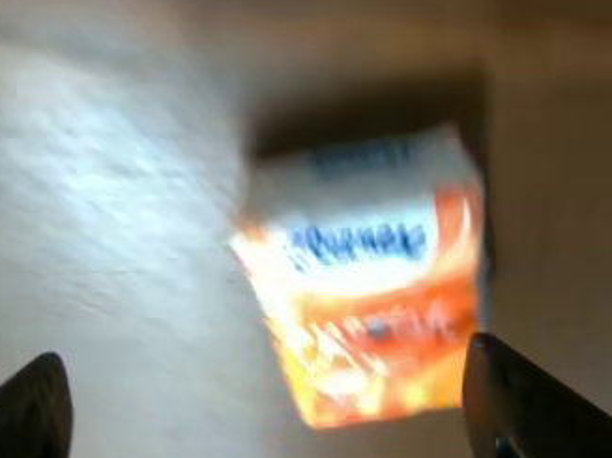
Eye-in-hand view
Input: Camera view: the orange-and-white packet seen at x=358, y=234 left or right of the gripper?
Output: right
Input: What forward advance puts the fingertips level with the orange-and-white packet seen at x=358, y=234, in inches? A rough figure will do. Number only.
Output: 2
